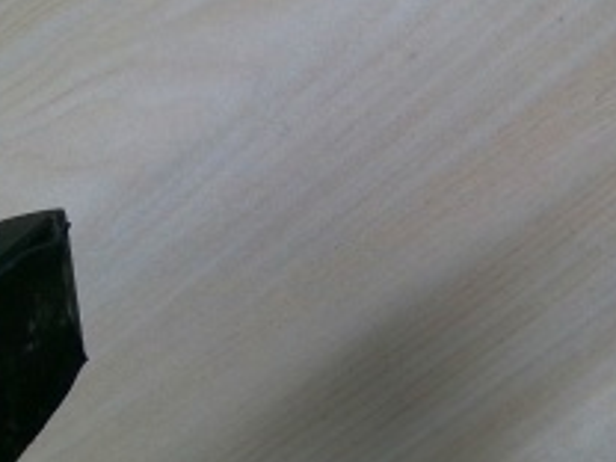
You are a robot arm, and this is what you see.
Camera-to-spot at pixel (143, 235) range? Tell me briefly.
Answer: Somewhere near 16.0 cm.
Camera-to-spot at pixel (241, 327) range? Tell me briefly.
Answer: Somewhere near 15.3 cm.
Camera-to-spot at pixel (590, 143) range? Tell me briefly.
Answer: Somewhere near 15.0 cm.
